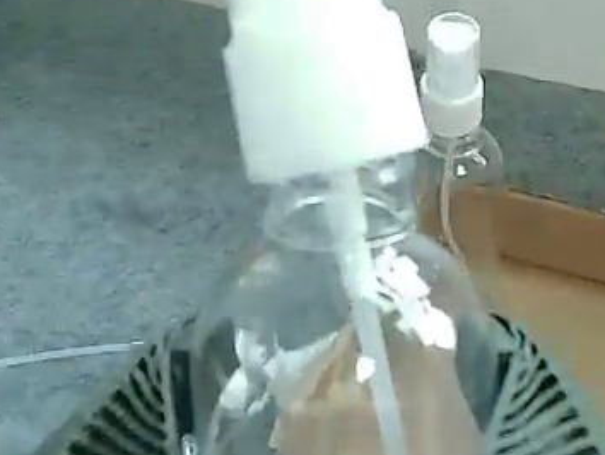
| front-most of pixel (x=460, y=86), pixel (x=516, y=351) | pixel (x=516, y=351) |
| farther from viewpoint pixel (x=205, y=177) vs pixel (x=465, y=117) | pixel (x=205, y=177) |
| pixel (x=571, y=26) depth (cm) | 43.1 |
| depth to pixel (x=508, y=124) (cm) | 43.5 |
